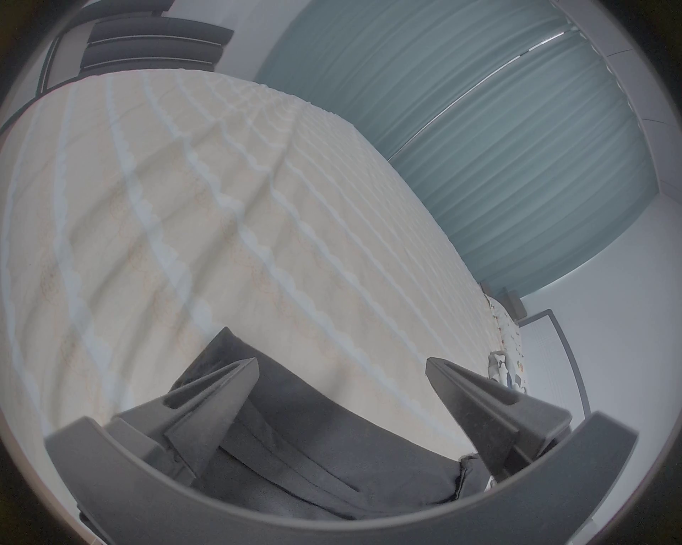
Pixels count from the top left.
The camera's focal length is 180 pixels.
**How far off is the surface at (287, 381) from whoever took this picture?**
125 mm.

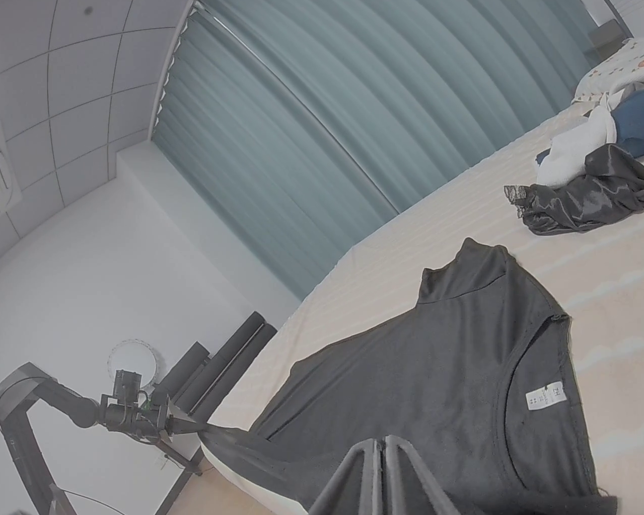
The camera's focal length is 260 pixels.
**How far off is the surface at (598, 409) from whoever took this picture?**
95 mm.

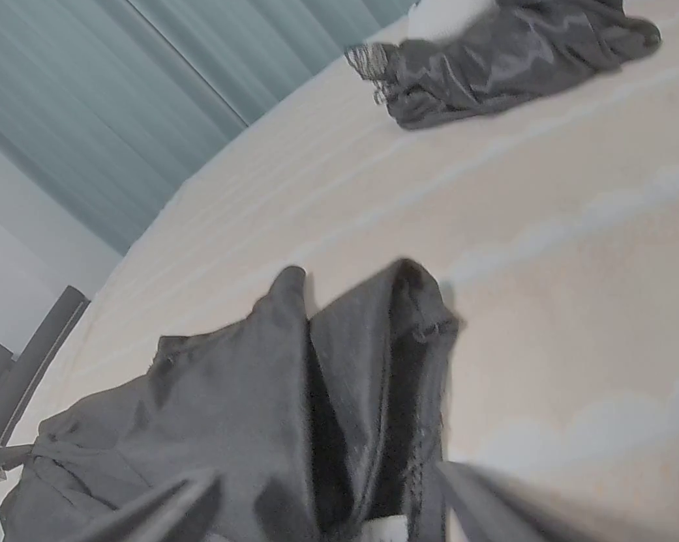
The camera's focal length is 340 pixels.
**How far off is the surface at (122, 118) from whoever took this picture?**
1561 mm.

